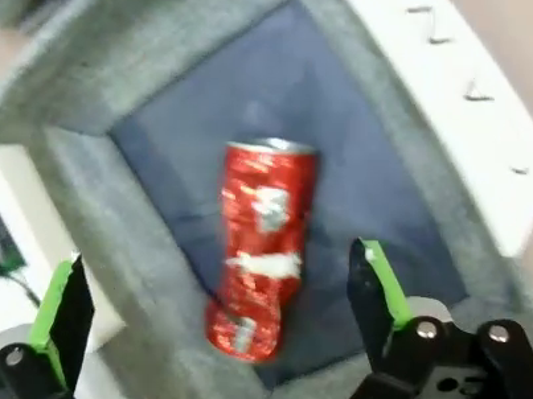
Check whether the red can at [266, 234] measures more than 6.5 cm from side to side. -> No
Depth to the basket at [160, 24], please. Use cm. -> 29 cm
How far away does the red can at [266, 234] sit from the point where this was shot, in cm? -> 26 cm
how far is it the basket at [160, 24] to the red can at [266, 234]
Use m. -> 0.14 m
